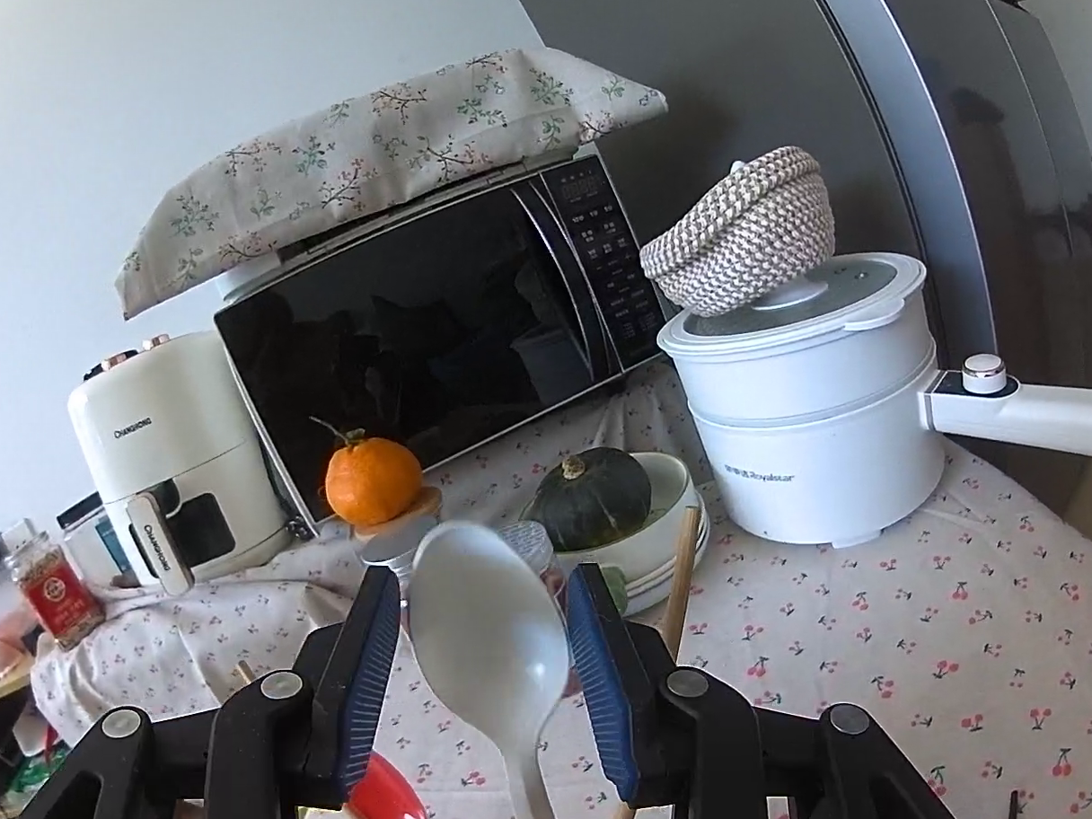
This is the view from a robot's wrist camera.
- Tell me how wide the microwave is. Measure in inches. Round it. Leave out the unit.
= 10
- As seen in the photo, which lies farther from the camera: the red spoon @ 384,803 or the white spoon @ 489,640?
= red spoon
